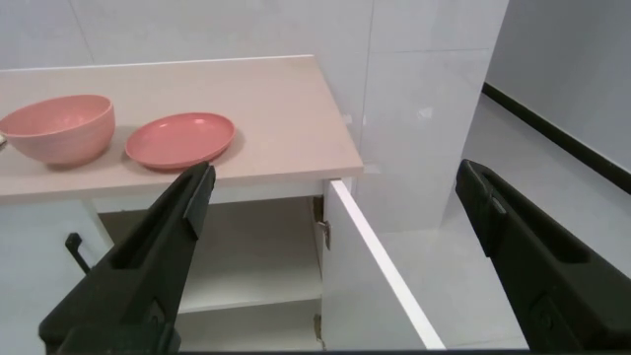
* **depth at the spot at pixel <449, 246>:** 127.9cm
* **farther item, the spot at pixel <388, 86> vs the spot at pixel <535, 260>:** The spot at pixel <388, 86>
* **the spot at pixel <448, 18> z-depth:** 94.0cm
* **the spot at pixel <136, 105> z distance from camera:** 68.2cm
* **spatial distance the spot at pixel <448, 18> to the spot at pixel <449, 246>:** 83.5cm
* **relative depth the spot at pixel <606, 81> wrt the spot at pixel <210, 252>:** 61.4cm
